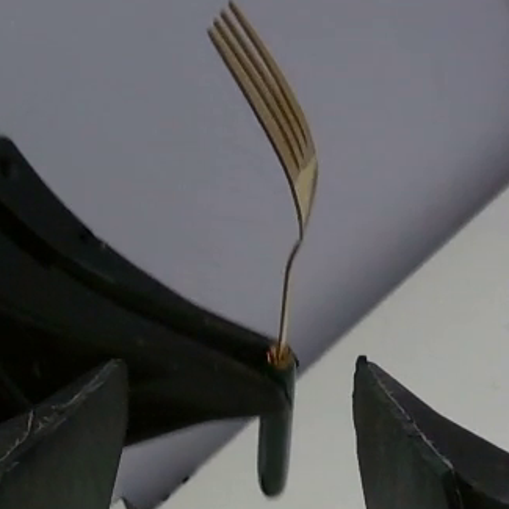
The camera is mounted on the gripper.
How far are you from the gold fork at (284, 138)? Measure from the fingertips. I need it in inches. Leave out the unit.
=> 2.2
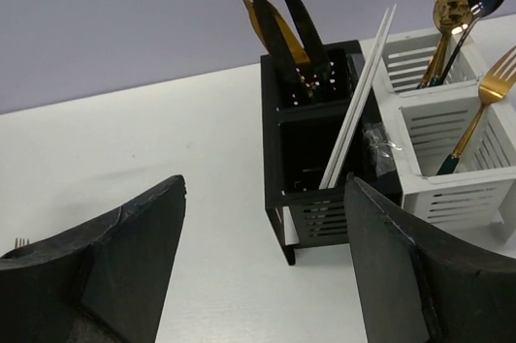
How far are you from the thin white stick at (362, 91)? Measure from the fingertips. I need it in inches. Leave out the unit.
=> 8.3
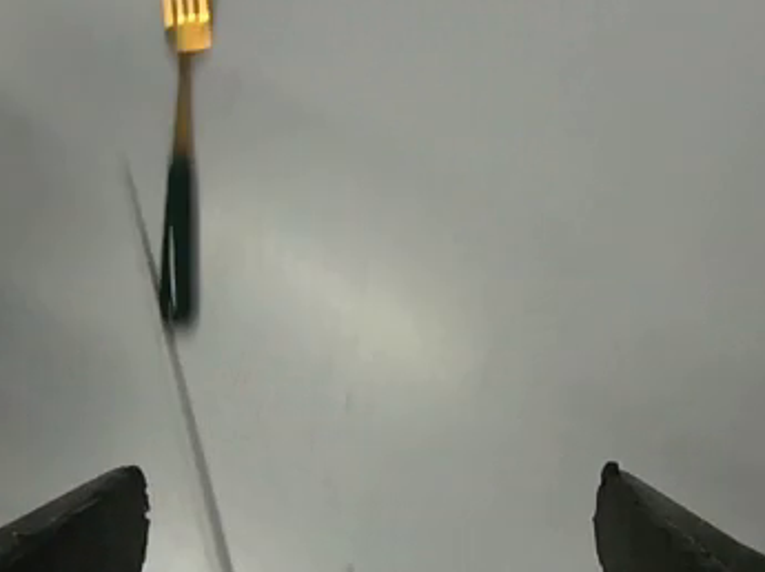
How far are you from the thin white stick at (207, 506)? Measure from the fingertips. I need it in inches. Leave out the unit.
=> 10.5
